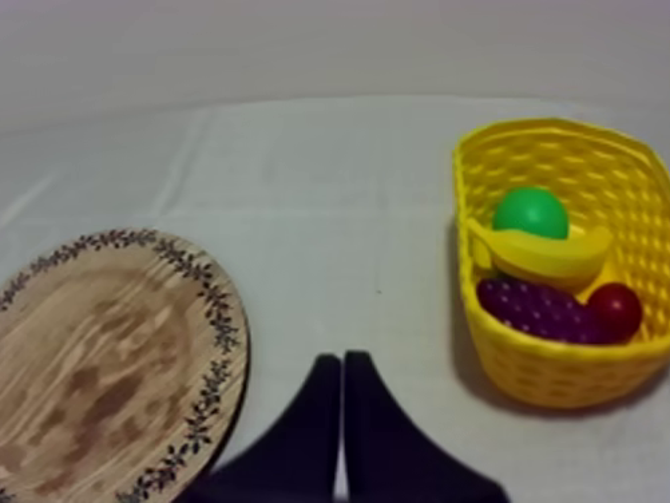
Could you estimate how far the banana is from the camera? Don't guess: give "null" if it isn't shown.
14 inches
distance from camera to the spot at pixel (527, 185)?
17 inches
Does the gap between the lens and the spot at pixel (100, 137) exceed 20 inches? Write 1 for yes and 0 for no.
1
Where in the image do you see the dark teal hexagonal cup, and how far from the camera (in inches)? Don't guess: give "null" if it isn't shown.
null
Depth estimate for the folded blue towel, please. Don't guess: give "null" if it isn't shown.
null
The yellow basket @ (569, 375) to the spot at pixel (638, 162), how far? Don't guess: give "null" if it isn't shown.
8 inches
